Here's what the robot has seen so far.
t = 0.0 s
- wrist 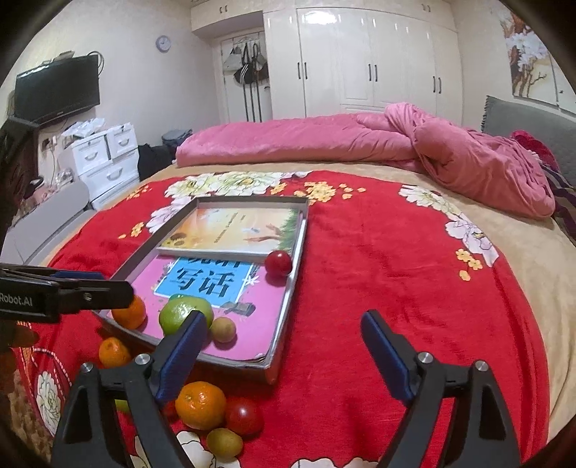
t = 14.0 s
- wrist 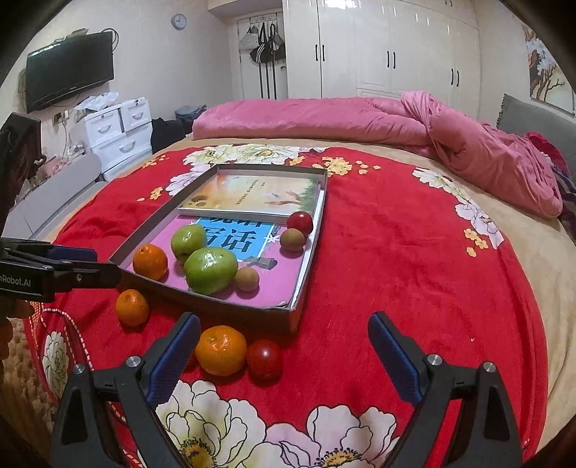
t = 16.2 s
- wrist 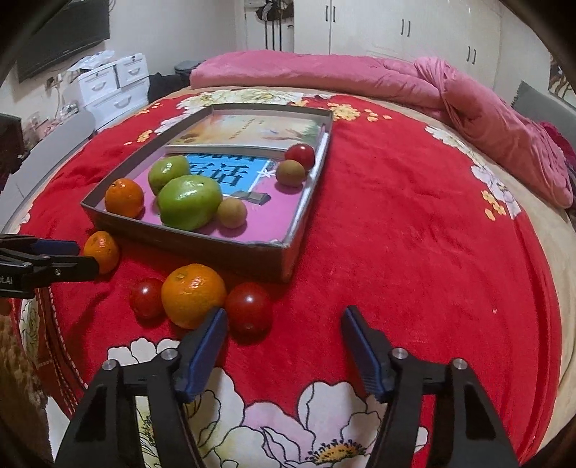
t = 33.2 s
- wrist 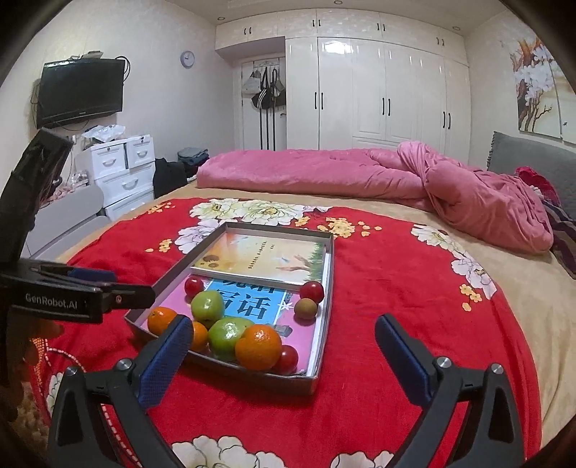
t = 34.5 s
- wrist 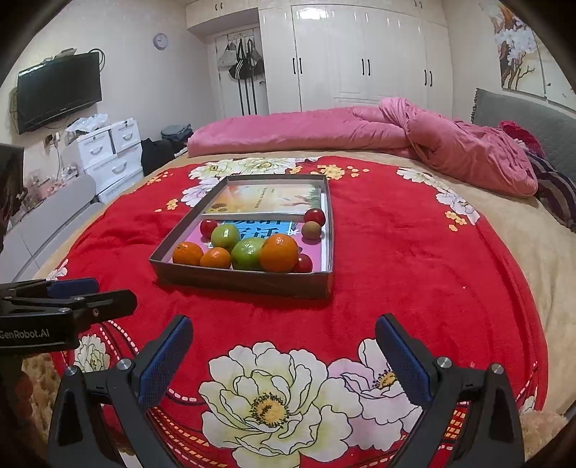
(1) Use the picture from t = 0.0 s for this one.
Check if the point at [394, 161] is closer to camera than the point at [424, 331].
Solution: No
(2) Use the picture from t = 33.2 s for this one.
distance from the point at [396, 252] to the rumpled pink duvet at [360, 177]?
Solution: Approximately 17.4 inches
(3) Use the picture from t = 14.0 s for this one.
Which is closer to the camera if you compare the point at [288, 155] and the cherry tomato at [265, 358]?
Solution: The cherry tomato at [265, 358]
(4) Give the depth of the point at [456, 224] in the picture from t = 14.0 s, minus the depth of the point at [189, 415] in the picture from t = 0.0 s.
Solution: 5.7 inches
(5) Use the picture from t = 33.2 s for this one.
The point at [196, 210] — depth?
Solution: Approximately 22.4 inches
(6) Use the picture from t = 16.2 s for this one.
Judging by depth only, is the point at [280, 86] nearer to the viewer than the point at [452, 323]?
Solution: No
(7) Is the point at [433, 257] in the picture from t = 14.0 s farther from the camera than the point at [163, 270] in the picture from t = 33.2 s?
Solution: No
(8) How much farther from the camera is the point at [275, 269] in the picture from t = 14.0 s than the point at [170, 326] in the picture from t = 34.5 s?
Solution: 5.6 inches
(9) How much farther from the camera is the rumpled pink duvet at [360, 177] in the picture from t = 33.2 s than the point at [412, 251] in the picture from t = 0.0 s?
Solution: 18.1 inches
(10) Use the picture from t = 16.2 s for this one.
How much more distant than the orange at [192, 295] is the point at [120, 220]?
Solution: Approximately 1.0 inches
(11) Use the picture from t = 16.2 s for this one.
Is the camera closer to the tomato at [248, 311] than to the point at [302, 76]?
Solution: Yes
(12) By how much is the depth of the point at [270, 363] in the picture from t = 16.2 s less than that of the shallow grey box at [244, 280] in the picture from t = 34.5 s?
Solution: 4.7 inches
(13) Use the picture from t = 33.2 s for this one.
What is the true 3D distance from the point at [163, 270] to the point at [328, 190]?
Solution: Approximately 23.6 inches
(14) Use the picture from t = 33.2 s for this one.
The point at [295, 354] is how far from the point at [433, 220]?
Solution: Approximately 24.5 inches
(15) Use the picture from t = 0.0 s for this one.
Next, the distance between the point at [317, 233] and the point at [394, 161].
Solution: Approximately 21.6 inches
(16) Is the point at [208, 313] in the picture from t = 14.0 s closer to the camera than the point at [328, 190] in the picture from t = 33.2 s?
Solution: Yes
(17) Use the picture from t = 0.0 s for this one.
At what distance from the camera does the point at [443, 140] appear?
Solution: Approximately 16.1 inches
